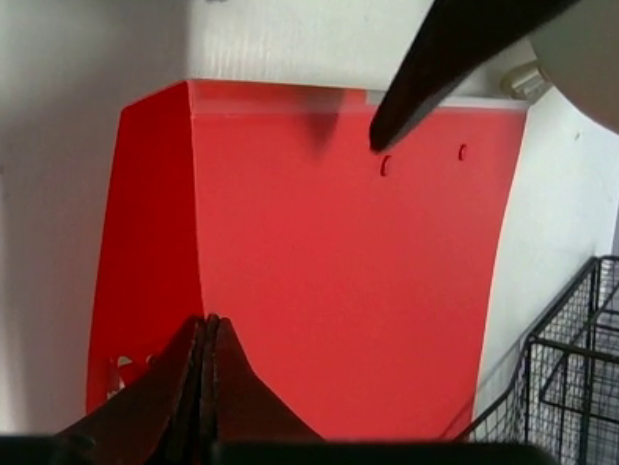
<question>Where along the depth axis is pixel (538, 80), counting from the camera? Use mm. No need to be exact. Just the number.</question>
<answer>391</answer>
<question>Looking at this photo, what's the depth of pixel (164, 173)? Use mm. No need to be exact. Just the number.</question>
<answer>137</answer>
<question>Where along the depth axis is pixel (10, 18), counting from the camera? Use mm. No need to be exact. Just the number.</question>
<answer>154</answer>
<question>Range to pixel (380, 261)? Use mm. No need to be exact. Just the number.</question>
<answer>269</answer>
<question>How far does pixel (567, 451) lie from the point of view of this shot? Use mm. No need to be exact. Just the number.</question>
<answer>655</answer>
<question>Is pixel (43, 51) more than 65 mm from where the picture was taken? (Y/N)</question>
<answer>Y</answer>
